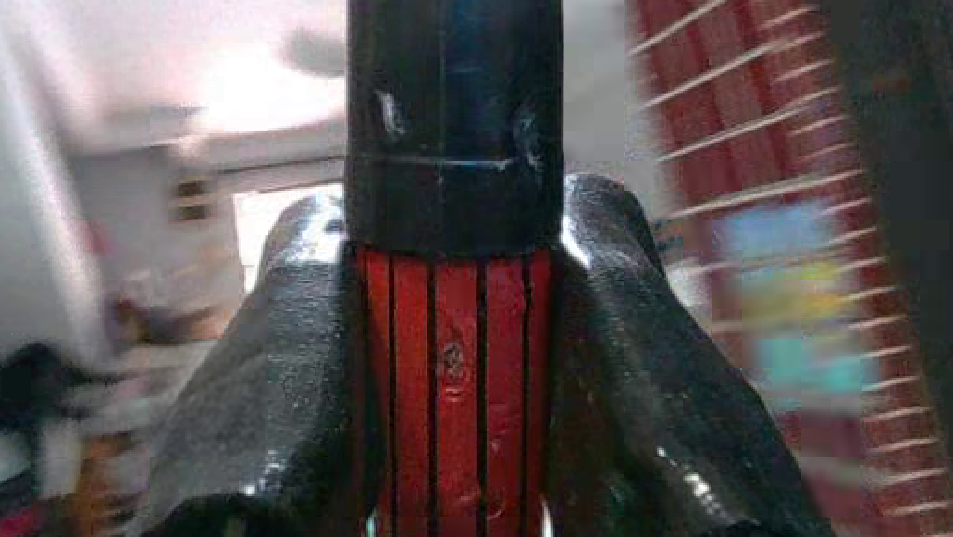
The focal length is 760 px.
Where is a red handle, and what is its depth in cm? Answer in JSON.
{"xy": [457, 328], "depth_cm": 7.2}
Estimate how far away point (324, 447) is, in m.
0.06
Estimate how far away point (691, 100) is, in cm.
71.9
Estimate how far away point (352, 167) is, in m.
0.08
